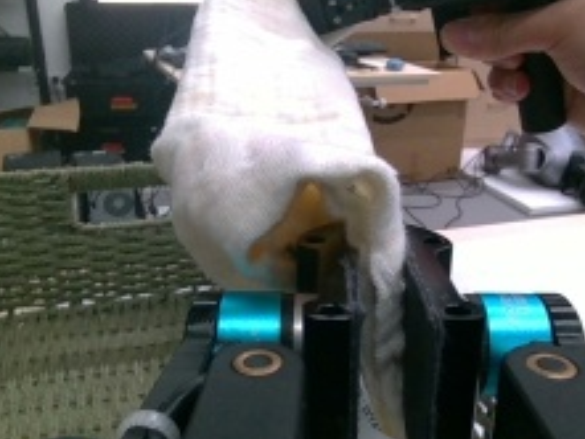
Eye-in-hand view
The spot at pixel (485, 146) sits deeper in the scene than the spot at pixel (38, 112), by 48 centimetres.
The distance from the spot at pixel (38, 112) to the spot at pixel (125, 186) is 248 centimetres.
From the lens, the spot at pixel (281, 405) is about 6 centimetres away.
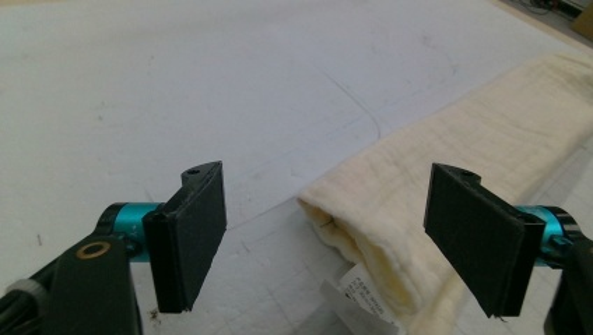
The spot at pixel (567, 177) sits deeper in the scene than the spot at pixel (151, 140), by 4 centimetres.
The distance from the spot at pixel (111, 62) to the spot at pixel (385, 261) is 20 centimetres.
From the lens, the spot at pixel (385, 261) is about 11 centimetres away.
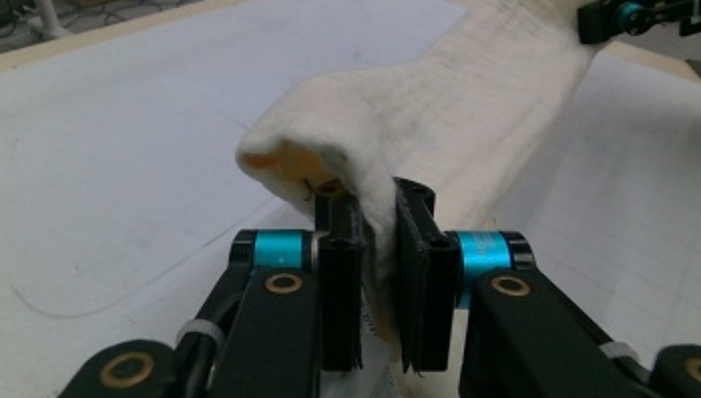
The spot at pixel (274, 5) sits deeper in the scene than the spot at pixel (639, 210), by 18 centimetres.
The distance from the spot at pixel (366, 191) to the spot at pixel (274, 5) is 39 centimetres.
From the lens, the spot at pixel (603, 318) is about 19 centimetres away.
